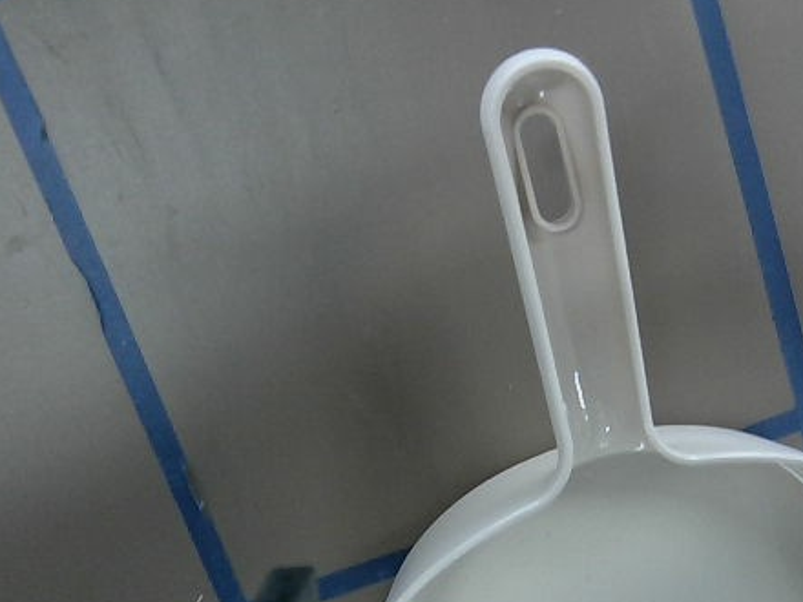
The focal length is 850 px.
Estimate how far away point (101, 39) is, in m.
0.287
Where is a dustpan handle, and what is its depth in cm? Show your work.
Position in the image: (544, 124)
Edges: (529, 52), (619, 451)
Span in pixels = sqrt((619 - 529)^2 + (451 - 52)^2) = 409 px
Real span: about 15.2 cm
Distance from the camera = focal length * real span / span in pixels = 850 * 15.2 / 409 = 31.6 cm
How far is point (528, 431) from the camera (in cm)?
32.9
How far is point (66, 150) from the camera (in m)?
0.293
